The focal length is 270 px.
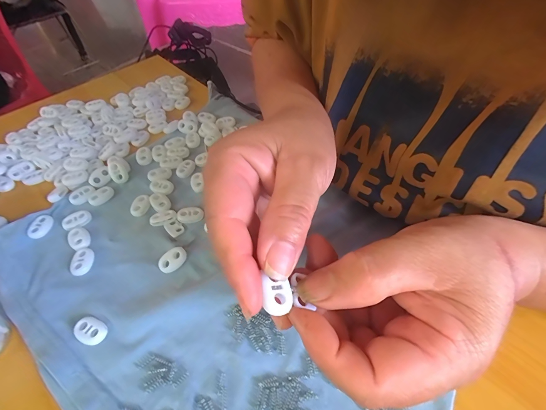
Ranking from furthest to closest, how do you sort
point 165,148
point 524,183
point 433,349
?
point 165,148
point 524,183
point 433,349

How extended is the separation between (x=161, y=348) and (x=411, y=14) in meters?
0.27

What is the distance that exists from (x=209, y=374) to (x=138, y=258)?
0.344 ft

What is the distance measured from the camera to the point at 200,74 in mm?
679

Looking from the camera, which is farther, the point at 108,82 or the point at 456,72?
the point at 108,82

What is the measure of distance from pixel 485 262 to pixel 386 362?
0.198 ft

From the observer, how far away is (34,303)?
19.7cm

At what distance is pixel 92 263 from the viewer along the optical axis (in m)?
0.22

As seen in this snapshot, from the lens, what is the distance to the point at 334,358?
0.10m

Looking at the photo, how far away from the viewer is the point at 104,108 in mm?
329

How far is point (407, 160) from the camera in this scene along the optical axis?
19.1cm

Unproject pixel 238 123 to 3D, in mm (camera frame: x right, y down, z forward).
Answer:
(-40, -93, 315)

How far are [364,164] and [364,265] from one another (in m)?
0.12

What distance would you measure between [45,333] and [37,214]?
0.352ft

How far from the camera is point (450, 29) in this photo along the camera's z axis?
0.531ft

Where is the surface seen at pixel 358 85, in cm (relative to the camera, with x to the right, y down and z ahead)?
(6.3, -8.7, 20.1)

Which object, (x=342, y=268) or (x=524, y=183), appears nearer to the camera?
(x=342, y=268)

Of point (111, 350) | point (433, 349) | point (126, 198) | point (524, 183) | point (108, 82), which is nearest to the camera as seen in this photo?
point (433, 349)

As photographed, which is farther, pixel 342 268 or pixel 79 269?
pixel 79 269

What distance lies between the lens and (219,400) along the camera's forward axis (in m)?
0.16

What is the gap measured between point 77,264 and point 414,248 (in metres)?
0.23

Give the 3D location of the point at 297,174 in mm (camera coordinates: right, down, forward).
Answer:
(12, -15, 133)

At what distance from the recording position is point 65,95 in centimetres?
37.6
